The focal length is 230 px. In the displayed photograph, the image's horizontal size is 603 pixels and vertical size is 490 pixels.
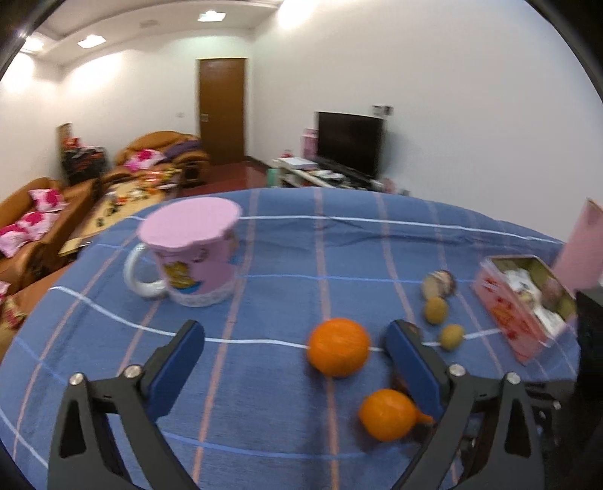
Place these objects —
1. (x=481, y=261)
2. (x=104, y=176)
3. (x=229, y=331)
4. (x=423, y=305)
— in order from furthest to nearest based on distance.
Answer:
1. (x=104, y=176)
2. (x=481, y=261)
3. (x=423, y=305)
4. (x=229, y=331)

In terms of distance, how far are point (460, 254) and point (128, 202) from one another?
1.808 meters

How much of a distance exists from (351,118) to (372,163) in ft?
1.311

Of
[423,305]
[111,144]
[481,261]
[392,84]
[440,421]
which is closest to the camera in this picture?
[440,421]

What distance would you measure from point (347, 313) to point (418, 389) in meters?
0.144

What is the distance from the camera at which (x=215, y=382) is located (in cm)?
14.8

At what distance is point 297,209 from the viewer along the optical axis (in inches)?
12.03

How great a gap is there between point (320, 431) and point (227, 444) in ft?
0.208

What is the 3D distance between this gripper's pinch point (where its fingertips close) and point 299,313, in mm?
85

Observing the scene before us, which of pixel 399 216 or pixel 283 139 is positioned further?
pixel 283 139

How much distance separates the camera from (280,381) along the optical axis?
0.155 m

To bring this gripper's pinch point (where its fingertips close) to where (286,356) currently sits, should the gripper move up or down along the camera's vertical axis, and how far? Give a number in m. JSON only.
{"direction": "down", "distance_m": 0.044}

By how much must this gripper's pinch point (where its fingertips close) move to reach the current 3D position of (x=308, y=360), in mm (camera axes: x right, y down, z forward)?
(11, 47, 40)

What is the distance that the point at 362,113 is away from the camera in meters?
1.538

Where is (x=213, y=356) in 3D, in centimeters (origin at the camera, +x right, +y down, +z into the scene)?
(-6.7, 8.0, 16.9)

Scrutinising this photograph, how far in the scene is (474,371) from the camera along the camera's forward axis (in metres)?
0.150

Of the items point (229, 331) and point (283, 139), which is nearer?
point (229, 331)

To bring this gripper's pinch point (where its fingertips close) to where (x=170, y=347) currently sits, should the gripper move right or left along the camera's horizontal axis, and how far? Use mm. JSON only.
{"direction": "left", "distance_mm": 51}

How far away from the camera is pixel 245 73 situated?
3090 mm

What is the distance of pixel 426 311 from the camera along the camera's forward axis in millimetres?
208

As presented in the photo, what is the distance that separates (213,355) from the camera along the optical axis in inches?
6.67

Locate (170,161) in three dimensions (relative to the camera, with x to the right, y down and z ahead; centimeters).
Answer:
(-170.5, -132.2, 264.1)

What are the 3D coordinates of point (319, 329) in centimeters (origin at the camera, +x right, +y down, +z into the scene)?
(1.8, 5.3, 16.5)

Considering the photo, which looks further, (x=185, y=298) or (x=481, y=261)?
(x=481, y=261)

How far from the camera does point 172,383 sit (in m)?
0.070

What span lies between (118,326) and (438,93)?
1670mm

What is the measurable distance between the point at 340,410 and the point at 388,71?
6.194 feet
